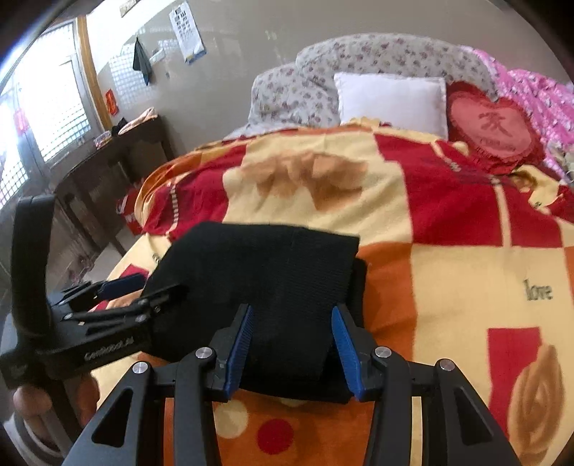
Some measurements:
Of the spot at pixel x=307, y=164 and the spot at pixel x=220, y=297, nearest the camera position is the spot at pixel x=220, y=297.
Of the spot at pixel x=180, y=201 and the spot at pixel x=375, y=187, nearest the camera position is the spot at pixel x=375, y=187.
Of the spot at pixel x=256, y=356 and the spot at pixel x=248, y=222, nearest the camera position is the spot at pixel x=256, y=356.
The scene depth at the spot at pixel x=376, y=167 is 23.6cm.
